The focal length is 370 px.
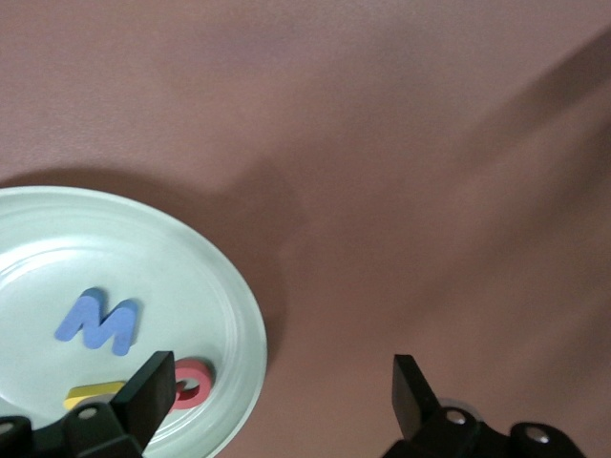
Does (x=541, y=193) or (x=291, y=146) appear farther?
(x=541, y=193)

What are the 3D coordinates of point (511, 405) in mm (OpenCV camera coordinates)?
(182, 155, 328)

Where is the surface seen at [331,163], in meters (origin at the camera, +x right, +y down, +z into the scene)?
(0.014, -0.041, 0.217)

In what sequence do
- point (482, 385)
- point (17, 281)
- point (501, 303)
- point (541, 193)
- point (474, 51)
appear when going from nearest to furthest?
point (17, 281)
point (474, 51)
point (541, 193)
point (501, 303)
point (482, 385)

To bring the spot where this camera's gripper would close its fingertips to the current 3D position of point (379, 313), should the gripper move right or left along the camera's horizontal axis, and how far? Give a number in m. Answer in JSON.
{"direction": "right", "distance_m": 0.060}

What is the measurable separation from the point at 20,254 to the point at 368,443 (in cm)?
27.8

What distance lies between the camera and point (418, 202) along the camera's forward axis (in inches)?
9.43

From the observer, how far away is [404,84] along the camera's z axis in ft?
0.698

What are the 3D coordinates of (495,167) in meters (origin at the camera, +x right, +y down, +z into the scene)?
(0.124, -0.044, 0.245)

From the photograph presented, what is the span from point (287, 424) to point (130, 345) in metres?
0.131

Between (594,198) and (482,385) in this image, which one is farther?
(482,385)

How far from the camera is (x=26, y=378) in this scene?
0.695 feet

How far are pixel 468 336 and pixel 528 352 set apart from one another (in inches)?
2.70

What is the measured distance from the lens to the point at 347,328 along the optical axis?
0.258 meters

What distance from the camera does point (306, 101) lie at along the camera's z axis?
203 millimetres

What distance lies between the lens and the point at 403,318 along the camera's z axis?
0.874 feet

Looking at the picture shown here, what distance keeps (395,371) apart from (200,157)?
5.64 inches

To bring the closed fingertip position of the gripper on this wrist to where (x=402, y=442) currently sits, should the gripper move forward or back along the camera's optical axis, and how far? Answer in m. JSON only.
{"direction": "back", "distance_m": 0.076}

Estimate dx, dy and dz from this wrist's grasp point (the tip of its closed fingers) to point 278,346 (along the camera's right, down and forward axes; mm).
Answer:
(-10, 14, 85)

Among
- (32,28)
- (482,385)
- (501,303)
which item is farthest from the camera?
(482,385)

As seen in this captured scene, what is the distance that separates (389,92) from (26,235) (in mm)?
208

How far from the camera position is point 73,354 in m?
0.213

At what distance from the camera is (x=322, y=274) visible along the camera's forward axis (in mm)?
239

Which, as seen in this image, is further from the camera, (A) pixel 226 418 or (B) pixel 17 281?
(A) pixel 226 418

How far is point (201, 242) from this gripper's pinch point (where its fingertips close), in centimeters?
7.5

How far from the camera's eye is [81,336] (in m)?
0.211

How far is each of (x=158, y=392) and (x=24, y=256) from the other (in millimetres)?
118
